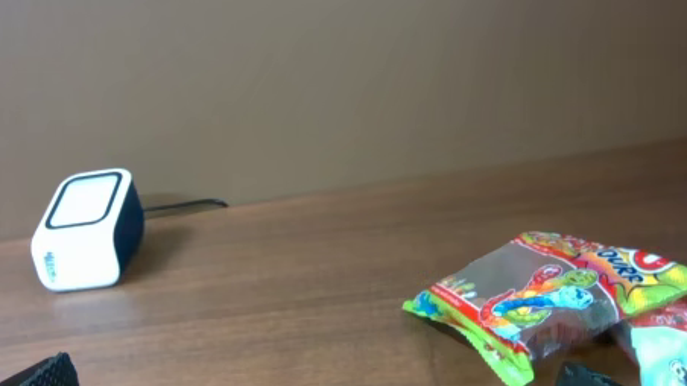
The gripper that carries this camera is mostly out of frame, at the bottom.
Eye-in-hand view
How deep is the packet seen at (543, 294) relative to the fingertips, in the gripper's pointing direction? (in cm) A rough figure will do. about 19 centimeters
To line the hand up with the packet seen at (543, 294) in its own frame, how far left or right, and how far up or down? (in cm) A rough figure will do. right: 14 centimeters / down: 11 centimeters
